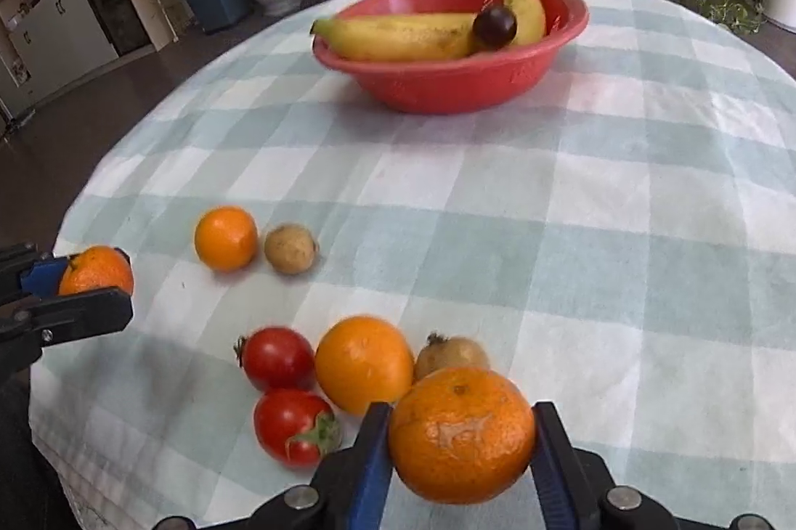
If both were identical tools, which would look smaller to this wrist camera, the orange at (x=464, y=425) or the small brown fruit at (x=290, y=248)?
(A) the small brown fruit
(B) the orange

A

If the camera photo were rotated 180 degrees, which side of the orange at (x=464, y=425) would the small brown fruit at (x=290, y=248) appear on: right or left?
(A) left
(B) right

B

A curtain drawn sideways across the camera's view hides the small brown fruit at (x=290, y=248) sooner than the orange at (x=464, y=425). Was it drawn from the right or left?
(A) left
(B) right

A

